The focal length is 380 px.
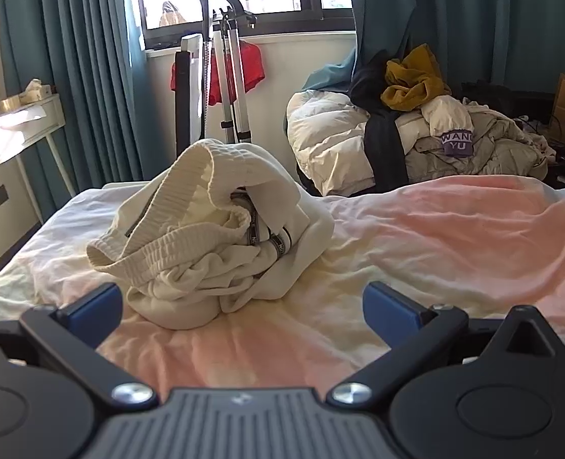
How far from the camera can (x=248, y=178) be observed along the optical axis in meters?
0.417

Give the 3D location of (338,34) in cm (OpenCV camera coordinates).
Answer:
(24.7, -79.9, 139.9)

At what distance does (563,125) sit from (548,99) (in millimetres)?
163

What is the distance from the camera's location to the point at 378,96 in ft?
3.824

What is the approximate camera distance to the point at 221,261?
1.427 feet

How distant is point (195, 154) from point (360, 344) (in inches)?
11.50

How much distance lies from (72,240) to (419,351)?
0.609 metres

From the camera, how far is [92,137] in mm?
1648

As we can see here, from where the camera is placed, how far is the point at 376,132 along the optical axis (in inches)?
42.35

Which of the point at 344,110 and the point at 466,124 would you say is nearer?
the point at 466,124

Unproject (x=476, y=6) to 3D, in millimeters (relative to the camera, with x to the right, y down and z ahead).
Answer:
(830, -879, 1197)

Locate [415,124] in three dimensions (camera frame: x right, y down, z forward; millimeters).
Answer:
(409, -309, 1063)

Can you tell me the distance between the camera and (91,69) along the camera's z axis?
1.466 metres

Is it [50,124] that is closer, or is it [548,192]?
[548,192]

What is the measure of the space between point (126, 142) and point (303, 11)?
1.016m

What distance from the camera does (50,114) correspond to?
1.414 m

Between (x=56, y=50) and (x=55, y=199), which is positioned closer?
(x=56, y=50)

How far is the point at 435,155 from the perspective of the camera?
1043 millimetres

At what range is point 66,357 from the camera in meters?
0.065

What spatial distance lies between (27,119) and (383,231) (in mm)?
1453

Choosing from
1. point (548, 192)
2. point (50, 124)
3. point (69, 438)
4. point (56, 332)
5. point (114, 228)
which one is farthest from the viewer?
point (50, 124)

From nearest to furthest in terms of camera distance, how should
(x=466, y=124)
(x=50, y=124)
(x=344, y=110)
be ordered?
(x=466, y=124), (x=344, y=110), (x=50, y=124)

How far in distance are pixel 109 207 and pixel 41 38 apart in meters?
1.446
